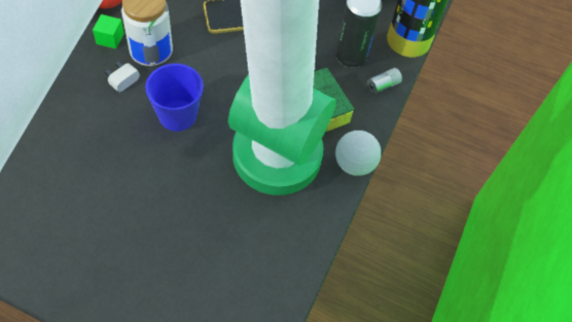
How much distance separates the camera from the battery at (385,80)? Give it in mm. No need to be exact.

1058 mm

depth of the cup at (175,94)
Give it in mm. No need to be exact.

1023 mm

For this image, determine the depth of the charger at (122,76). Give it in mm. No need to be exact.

1024 mm

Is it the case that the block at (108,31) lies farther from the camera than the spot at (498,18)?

nope

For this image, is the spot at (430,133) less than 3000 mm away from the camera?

yep

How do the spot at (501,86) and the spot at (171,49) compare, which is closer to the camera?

the spot at (171,49)

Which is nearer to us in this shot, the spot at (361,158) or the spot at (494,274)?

the spot at (361,158)

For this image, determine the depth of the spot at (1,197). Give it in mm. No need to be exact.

934 mm

